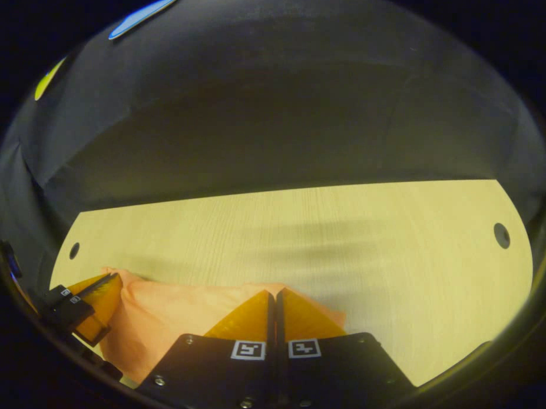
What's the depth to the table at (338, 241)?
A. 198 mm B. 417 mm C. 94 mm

A

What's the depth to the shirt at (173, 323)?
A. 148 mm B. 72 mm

A

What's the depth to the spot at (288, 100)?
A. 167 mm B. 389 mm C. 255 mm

A

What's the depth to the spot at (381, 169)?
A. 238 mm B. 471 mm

A

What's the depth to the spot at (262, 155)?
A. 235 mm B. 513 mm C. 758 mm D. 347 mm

A

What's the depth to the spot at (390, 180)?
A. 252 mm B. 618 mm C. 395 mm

A

